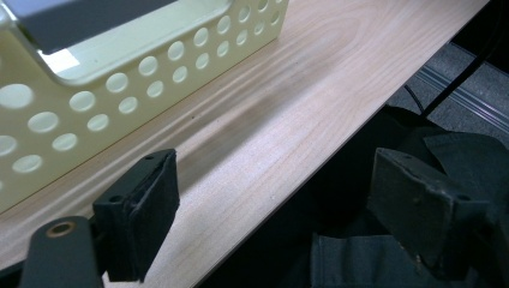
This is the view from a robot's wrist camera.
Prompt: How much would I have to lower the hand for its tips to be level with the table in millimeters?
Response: 23 mm

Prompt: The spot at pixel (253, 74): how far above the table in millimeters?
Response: 0 mm

